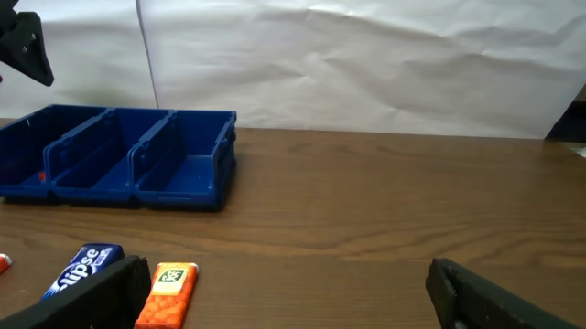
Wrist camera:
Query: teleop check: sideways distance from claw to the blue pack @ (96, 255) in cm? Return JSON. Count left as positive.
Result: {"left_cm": 18.6}
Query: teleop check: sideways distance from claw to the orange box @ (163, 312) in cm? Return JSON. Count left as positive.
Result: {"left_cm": 10.6}
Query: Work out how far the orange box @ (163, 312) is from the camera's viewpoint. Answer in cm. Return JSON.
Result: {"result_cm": 24.3}
